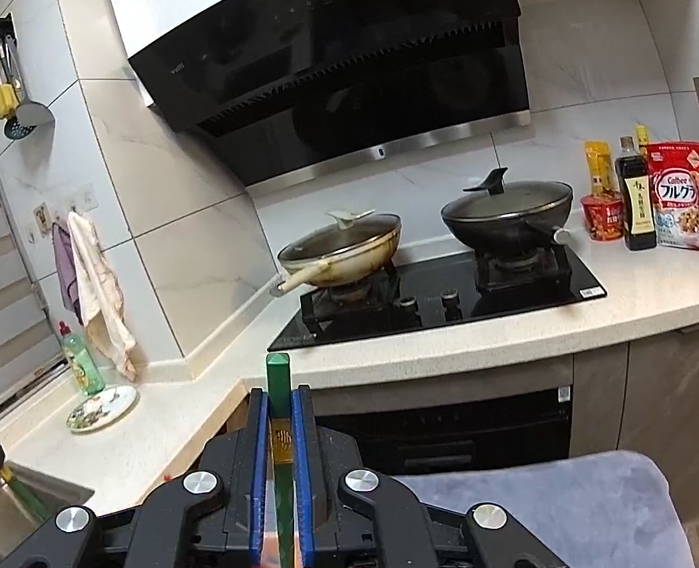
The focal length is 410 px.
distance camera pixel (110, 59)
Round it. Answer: 79 cm
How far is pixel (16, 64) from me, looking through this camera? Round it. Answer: 68 cm
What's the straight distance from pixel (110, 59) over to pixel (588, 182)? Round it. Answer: 135 cm
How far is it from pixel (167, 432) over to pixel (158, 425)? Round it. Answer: 5 cm
